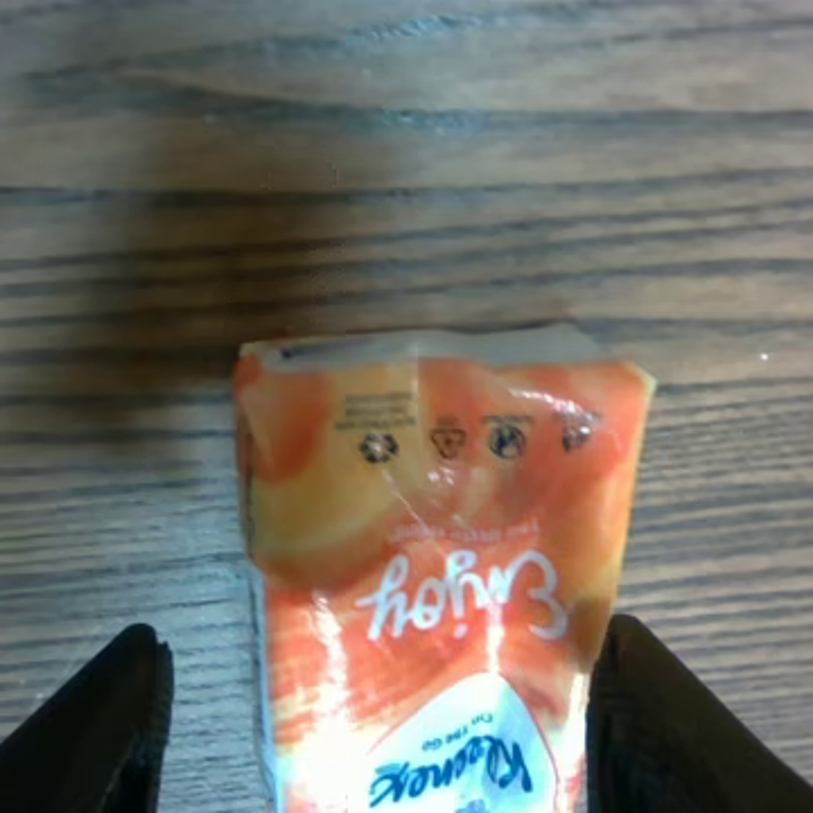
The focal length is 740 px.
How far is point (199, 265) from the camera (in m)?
0.106
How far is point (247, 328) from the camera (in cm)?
10.9
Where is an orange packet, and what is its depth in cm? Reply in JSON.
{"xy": [443, 443], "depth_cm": 8.9}
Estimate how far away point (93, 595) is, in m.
0.122
